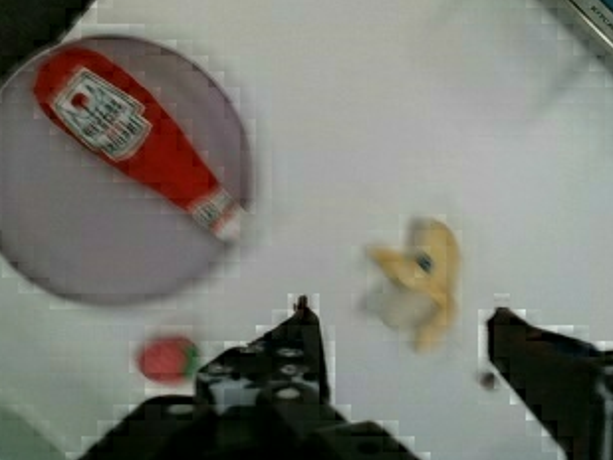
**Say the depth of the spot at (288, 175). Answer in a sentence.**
The spot at (288, 175) appears at a camera distance of 23.0 inches.

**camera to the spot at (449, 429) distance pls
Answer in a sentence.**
From the viewpoint of this photo, the spot at (449, 429) is 23.0 inches away.

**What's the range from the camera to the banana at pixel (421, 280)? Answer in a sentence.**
The camera sees the banana at pixel (421, 280) at a depth of 22.9 inches.

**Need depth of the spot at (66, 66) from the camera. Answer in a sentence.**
The depth at the spot at (66, 66) is 20.6 inches.

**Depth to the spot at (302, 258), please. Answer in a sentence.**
The distance from the camera to the spot at (302, 258) is 22.8 inches.

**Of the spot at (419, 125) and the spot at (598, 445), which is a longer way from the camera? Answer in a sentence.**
Comparing the spot at (419, 125) with the spot at (598, 445), the object at greater depth is the spot at (419, 125).

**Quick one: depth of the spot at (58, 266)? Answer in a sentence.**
The camera is separated from the spot at (58, 266) by 22.4 inches.

